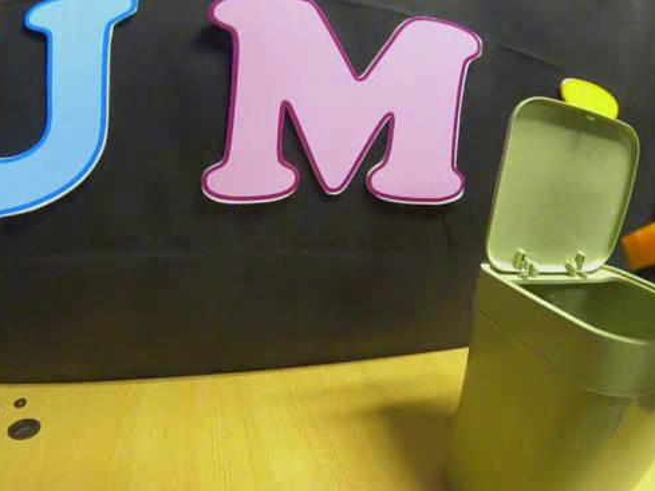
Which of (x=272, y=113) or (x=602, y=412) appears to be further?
(x=272, y=113)

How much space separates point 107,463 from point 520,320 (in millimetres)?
485

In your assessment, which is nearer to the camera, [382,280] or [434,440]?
[434,440]

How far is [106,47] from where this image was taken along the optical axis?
0.385 metres

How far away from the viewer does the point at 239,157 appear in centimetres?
48.8

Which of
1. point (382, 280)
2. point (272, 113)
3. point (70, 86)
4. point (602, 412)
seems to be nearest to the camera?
point (602, 412)

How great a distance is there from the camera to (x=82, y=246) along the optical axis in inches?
18.25

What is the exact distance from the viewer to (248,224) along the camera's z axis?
524 millimetres

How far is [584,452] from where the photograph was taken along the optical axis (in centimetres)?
25.1

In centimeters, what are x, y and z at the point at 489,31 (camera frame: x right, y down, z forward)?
(24.1, -37.1, 53.1)

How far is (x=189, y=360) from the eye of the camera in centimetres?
57.5

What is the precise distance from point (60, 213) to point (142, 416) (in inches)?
12.91

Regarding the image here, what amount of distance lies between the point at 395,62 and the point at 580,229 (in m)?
0.319

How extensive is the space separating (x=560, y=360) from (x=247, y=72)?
1.471ft

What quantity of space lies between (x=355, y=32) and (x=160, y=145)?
286 millimetres

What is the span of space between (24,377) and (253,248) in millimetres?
429

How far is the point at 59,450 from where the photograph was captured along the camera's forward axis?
406 millimetres

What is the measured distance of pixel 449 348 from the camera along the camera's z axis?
2.298 feet

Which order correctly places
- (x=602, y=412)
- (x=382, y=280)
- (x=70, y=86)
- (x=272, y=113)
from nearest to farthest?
(x=602, y=412)
(x=70, y=86)
(x=272, y=113)
(x=382, y=280)

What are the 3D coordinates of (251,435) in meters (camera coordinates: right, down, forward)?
(-0.096, 0.273, 0.489)

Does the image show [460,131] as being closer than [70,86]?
No

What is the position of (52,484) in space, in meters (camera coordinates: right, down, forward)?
(-0.317, 0.300, 0.343)

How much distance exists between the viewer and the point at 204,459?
0.433m
